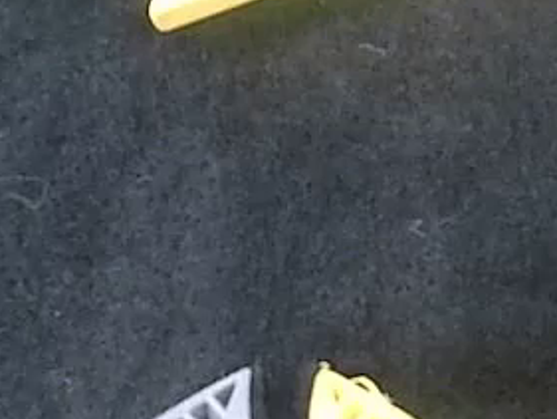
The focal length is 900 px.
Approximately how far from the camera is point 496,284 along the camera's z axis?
5.36 inches

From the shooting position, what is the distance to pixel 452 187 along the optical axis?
13.9cm

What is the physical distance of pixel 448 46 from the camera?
14.2 cm

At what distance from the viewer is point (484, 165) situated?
13.9 cm

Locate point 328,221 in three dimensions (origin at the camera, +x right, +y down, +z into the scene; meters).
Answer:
(0.008, 0.002, 0.140)

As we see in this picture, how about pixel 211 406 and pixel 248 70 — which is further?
pixel 248 70

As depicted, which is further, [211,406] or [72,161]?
[72,161]

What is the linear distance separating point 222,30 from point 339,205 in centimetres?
3.4

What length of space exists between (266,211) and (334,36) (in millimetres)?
30

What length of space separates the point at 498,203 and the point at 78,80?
0.069 m

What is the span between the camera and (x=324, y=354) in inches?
5.39

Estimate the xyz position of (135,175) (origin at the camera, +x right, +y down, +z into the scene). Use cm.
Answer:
(-2.3, -0.5, 14.4)

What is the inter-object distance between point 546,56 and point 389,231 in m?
0.037

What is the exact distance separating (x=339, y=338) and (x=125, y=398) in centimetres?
3.4

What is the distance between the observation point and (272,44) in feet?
0.476

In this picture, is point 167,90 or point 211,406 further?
point 167,90

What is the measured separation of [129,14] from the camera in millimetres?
148

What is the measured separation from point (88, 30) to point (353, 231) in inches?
2.12

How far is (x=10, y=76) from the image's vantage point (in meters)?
0.148

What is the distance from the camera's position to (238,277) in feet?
0.459

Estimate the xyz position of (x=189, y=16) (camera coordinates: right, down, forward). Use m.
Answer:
(-0.014, -0.030, 0.145)
